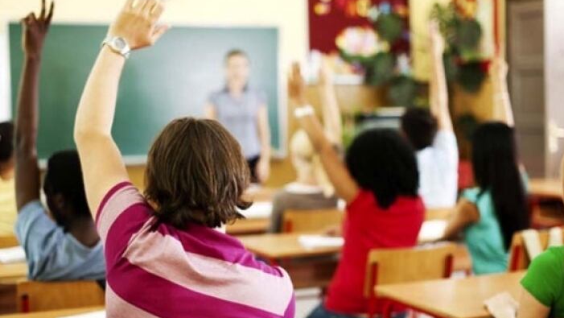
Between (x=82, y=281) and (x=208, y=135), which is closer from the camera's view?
(x=208, y=135)

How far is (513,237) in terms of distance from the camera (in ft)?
12.1

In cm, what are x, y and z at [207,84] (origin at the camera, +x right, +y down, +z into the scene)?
(-71, -71, 847)

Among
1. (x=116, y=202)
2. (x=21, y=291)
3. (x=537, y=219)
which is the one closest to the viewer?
(x=116, y=202)

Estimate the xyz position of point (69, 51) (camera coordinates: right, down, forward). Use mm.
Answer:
(-1854, -941, 7849)

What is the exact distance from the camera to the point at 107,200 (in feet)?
5.90

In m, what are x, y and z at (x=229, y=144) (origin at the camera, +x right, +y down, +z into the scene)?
(-0.11, -0.03, 1.83)

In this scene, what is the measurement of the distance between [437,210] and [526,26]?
389cm

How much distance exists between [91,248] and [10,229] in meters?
1.47

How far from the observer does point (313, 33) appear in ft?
29.8

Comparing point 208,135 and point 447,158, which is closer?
point 208,135

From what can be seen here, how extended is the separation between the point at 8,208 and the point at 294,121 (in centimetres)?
492

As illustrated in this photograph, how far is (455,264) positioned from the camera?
4.94 meters

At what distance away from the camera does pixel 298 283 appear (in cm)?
463

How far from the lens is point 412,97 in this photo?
9155mm

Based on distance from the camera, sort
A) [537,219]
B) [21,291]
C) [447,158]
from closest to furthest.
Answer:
[21,291] < [447,158] < [537,219]

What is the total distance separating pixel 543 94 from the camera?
823 centimetres

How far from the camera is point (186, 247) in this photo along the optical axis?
1.79 m

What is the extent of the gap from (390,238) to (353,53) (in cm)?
573

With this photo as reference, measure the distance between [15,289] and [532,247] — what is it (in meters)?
2.13

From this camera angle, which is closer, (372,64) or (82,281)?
(82,281)

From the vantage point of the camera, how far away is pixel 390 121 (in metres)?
8.92

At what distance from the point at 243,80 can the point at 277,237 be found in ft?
12.2
